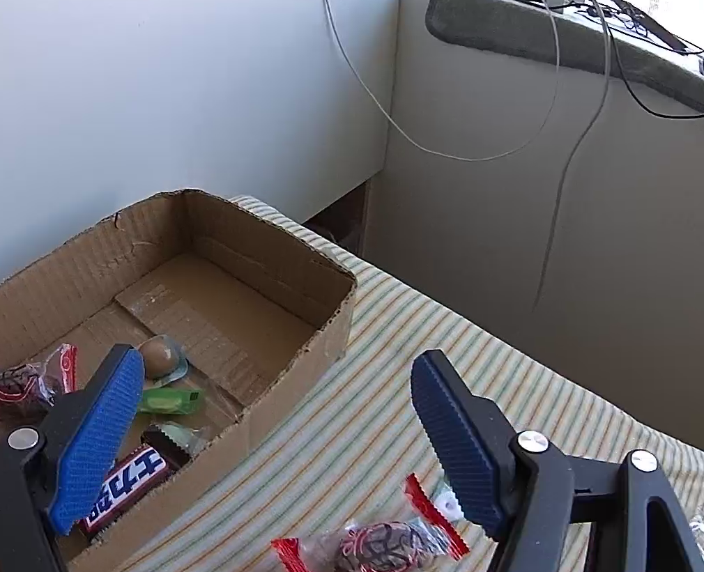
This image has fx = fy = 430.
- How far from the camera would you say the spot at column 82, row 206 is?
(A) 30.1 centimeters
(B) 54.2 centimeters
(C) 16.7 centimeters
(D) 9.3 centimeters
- A
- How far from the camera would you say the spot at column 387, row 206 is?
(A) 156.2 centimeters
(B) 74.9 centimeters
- B
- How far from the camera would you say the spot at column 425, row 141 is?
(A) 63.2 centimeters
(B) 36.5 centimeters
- A
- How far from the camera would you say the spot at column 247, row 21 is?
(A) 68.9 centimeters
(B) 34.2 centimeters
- B
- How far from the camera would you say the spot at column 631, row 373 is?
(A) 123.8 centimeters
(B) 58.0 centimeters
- B
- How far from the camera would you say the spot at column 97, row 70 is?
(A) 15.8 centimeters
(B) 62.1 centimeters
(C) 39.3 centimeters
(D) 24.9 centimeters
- D
